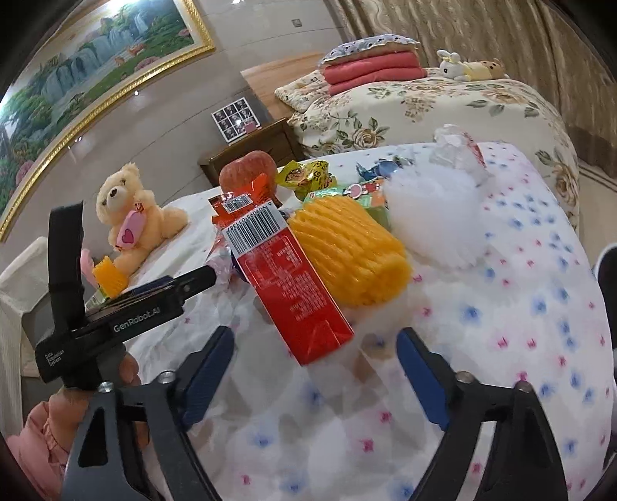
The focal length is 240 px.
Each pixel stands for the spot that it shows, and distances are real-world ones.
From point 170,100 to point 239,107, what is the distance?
494 mm

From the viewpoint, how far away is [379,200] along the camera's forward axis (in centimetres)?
19.0

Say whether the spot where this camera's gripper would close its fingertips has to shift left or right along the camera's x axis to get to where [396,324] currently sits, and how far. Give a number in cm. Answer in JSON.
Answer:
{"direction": "right", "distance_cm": 5.1}

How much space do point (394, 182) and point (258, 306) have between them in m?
0.15

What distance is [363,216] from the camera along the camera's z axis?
145 mm

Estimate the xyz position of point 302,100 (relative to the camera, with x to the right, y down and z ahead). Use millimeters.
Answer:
(-74, -1071, 1281)

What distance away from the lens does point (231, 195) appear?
226 mm

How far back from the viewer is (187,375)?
0.07 m

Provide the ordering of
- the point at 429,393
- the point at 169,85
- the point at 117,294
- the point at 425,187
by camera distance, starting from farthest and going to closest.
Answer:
the point at 169,85 > the point at 117,294 > the point at 425,187 > the point at 429,393

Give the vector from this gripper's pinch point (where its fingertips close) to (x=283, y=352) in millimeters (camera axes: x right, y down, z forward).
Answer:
(-22, 25, 28)

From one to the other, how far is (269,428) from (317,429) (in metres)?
0.03

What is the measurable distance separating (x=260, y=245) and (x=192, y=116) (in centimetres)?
164.7

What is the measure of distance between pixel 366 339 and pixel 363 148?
1077mm

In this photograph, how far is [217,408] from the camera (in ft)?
0.45

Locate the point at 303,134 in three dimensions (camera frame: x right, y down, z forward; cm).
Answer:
(-5.8, -76.5, 125.1)

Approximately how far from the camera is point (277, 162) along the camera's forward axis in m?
1.30

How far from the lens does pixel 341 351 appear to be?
0.14 metres

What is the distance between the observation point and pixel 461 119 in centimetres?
58.9

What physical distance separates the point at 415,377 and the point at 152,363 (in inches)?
9.61

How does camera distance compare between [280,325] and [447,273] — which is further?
[447,273]

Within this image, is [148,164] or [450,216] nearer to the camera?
[450,216]

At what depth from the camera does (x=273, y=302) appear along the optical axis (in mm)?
116

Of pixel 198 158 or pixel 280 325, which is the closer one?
pixel 280 325

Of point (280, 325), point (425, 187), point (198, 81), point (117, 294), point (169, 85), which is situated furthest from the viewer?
point (198, 81)

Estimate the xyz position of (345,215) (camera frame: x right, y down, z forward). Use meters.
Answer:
(0.020, -0.030, 0.144)

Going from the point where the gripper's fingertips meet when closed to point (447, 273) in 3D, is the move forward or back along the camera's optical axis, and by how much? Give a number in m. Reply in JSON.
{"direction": "forward", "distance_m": 0.019}

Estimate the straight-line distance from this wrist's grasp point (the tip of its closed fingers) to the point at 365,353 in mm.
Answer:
35
